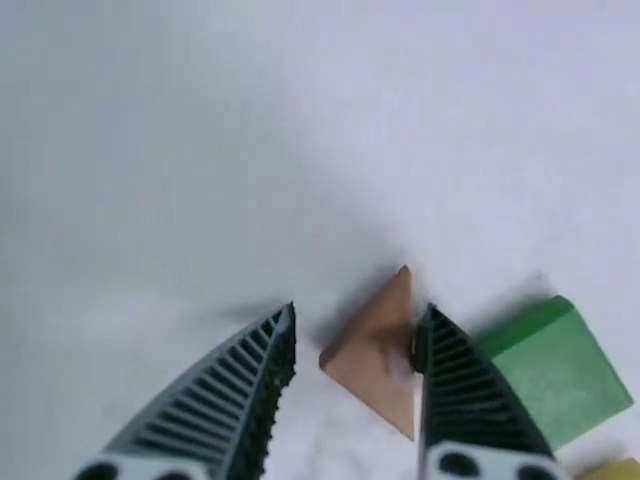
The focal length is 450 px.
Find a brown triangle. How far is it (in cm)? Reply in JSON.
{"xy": [372, 358], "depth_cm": 12.4}
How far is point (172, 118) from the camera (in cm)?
11.3
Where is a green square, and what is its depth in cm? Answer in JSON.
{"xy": [550, 365], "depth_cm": 11.9}
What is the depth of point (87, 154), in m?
0.115
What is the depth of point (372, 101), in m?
0.113
